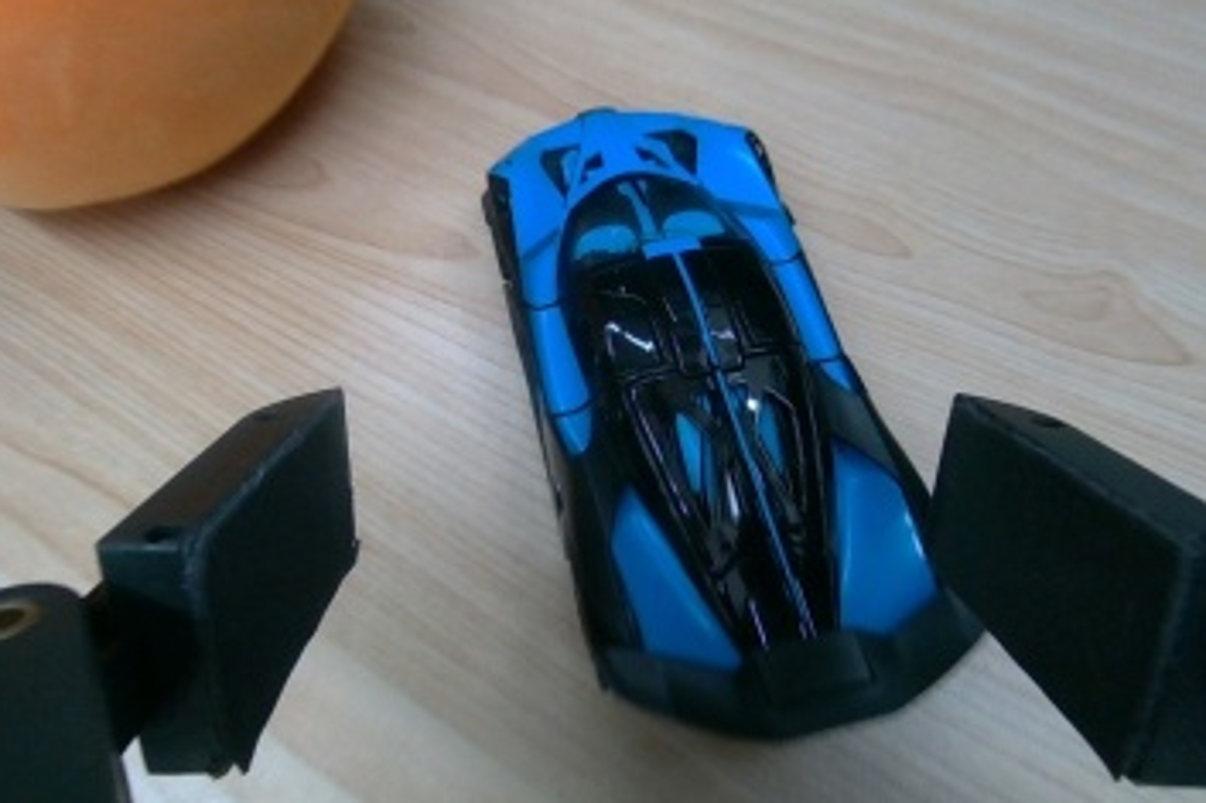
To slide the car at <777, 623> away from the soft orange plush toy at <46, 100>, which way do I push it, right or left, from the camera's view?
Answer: right
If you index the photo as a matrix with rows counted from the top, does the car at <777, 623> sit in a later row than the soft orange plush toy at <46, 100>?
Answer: yes
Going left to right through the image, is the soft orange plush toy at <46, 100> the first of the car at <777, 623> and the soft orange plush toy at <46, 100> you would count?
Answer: yes
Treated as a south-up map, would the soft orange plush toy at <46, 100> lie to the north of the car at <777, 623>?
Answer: no
